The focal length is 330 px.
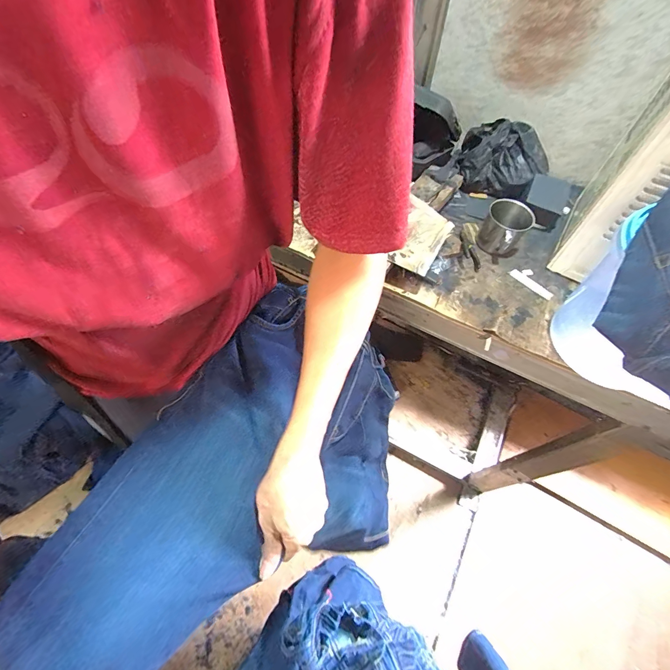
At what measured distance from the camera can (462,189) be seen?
76.3cm

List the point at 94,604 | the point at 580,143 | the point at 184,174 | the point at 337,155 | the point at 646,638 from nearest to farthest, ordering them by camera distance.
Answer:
the point at 184,174 → the point at 337,155 → the point at 94,604 → the point at 580,143 → the point at 646,638

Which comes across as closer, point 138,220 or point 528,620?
point 138,220

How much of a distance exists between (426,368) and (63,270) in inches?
52.42

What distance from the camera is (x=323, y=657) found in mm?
527

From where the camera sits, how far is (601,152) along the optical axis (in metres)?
0.775

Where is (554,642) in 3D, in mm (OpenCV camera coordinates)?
(685, 961, 1033)

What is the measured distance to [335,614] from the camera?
1.861ft

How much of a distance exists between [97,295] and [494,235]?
636mm

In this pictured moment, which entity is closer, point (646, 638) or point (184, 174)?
point (184, 174)

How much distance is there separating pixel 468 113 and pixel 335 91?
0.814 meters

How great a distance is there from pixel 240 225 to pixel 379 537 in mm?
520

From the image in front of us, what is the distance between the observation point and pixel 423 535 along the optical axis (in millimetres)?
1140

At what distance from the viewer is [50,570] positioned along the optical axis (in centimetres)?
33.6

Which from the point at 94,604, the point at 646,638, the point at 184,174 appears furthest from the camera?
the point at 646,638

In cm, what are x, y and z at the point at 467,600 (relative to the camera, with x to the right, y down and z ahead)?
(42.7, 85.9, 106.7)

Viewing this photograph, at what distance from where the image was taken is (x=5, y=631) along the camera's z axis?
0.310 meters

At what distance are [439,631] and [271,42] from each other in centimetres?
139.8

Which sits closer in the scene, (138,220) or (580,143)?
(138,220)

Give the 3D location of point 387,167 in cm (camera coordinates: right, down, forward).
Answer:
(3.9, -12.5, 24.7)

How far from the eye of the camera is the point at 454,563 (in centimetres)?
111.2

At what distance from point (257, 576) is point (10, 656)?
222 mm

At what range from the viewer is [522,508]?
119.2 centimetres
